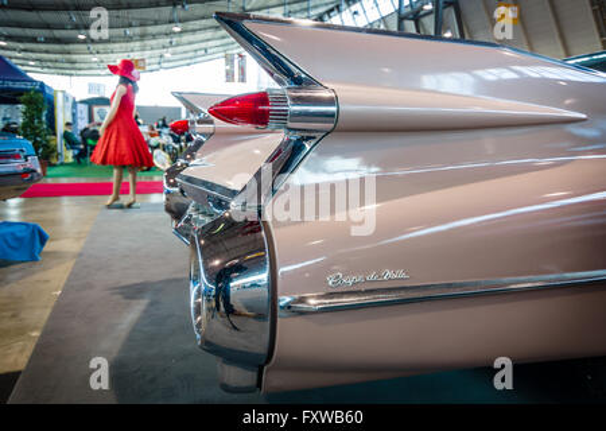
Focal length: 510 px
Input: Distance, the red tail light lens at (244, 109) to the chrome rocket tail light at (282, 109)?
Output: About 0.11 m.
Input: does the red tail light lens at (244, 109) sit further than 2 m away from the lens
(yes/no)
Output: no
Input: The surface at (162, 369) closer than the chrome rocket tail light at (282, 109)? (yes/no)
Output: no
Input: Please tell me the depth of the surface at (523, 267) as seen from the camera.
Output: About 1.23 m from the camera.
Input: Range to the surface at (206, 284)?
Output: It's about 1.20 m away.
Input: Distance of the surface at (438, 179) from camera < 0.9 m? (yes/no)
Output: no
